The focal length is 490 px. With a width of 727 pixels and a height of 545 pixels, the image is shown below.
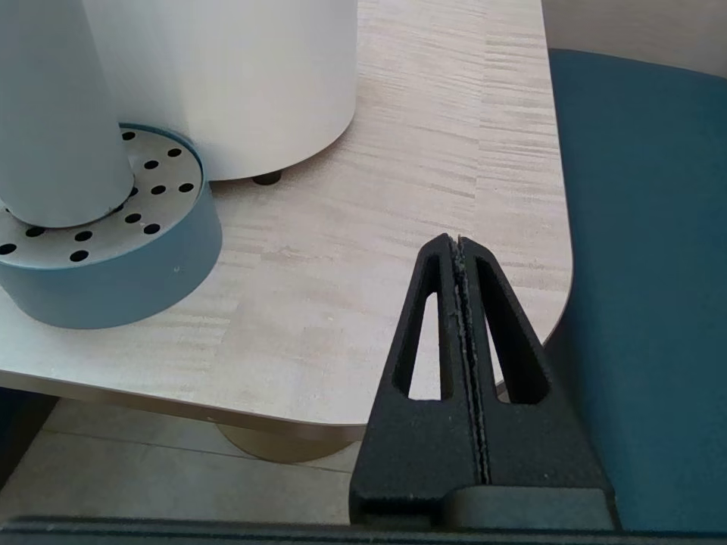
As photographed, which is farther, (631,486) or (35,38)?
(631,486)

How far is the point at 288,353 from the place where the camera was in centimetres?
26.7

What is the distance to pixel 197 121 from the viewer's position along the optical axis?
30.4 centimetres

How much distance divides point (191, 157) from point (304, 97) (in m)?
0.082

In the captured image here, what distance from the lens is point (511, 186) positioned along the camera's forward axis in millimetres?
357

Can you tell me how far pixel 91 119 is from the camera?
0.767 feet

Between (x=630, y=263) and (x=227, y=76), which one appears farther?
(x=630, y=263)

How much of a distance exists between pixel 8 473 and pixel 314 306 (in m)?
1.019

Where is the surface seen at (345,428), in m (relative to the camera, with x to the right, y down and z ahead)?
(-0.008, 0.078, 0.243)

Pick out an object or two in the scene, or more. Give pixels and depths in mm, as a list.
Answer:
- cup [20, 113]: 210 mm
- drip tray [111, 266]: 247 mm

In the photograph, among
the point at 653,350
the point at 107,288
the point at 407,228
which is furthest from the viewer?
the point at 653,350

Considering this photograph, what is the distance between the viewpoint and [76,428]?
1.050m

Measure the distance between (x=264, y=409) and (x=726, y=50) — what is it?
1458 millimetres

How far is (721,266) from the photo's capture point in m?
0.709

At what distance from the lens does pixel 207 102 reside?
0.969 ft

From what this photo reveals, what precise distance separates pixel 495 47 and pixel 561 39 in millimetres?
893

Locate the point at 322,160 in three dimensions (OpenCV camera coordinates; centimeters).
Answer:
(-3.0, -8.5, 37.6)

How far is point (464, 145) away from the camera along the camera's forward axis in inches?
15.36
